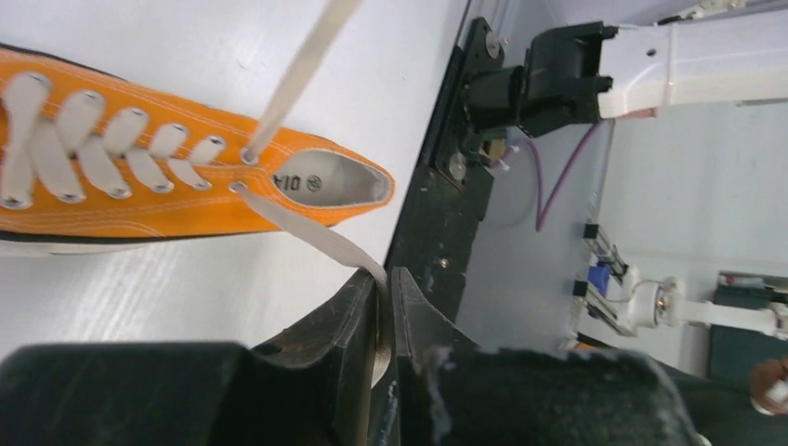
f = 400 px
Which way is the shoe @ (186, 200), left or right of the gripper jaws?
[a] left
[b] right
a
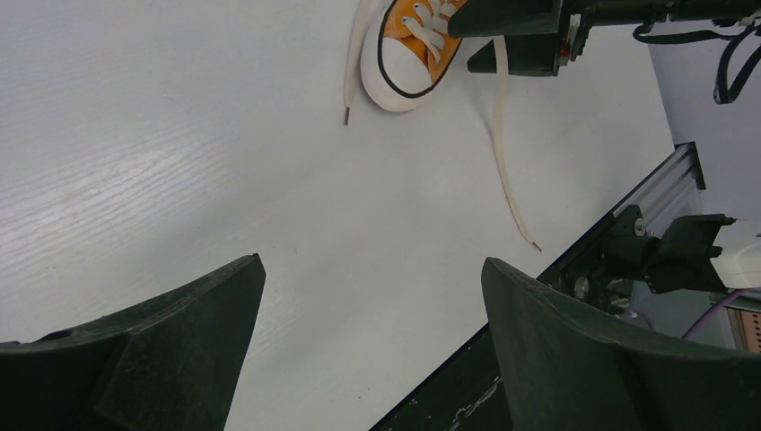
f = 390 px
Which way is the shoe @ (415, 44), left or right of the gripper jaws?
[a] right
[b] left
a
